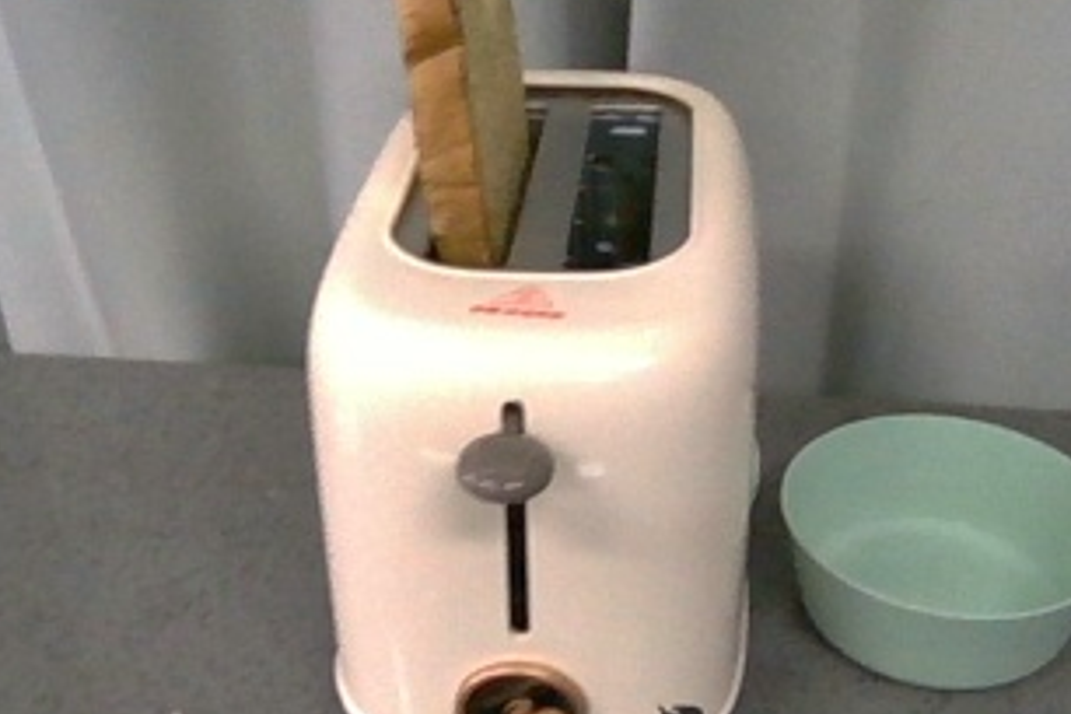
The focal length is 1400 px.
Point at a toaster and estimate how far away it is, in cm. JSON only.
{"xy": [537, 453], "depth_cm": 35.1}
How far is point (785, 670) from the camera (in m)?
0.49
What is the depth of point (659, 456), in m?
0.37
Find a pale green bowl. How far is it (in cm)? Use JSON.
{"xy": [957, 547], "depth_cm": 55.3}
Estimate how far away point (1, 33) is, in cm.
56.8
